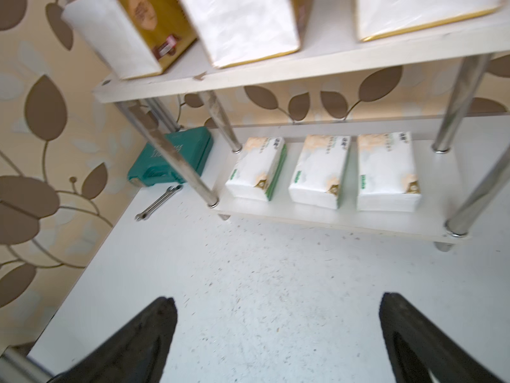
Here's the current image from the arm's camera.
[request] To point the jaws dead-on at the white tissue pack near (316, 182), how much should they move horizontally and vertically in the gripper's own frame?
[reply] right by 7.5 cm, down by 7.5 cm
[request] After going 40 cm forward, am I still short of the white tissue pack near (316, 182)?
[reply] no
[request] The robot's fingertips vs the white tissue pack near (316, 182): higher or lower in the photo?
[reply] lower
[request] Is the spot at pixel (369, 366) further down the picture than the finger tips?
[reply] yes
